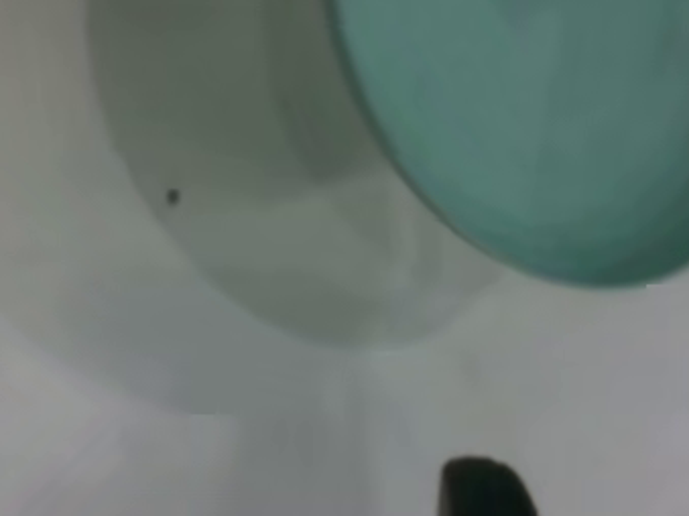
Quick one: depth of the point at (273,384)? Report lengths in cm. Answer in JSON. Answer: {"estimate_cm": 41.6}
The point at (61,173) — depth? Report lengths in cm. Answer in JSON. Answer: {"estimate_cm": 38.4}
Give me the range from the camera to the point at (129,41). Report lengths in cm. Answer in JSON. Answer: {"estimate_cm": 41.3}
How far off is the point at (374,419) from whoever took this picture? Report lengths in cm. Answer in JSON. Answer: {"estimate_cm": 44.1}
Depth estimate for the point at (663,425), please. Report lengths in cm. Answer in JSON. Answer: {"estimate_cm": 54.4}
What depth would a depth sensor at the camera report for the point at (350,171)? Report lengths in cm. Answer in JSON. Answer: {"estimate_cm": 46.3}
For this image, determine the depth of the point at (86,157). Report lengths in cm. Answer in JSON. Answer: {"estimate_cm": 39.1}
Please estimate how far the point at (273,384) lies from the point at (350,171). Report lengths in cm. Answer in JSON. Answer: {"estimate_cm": 9.2}
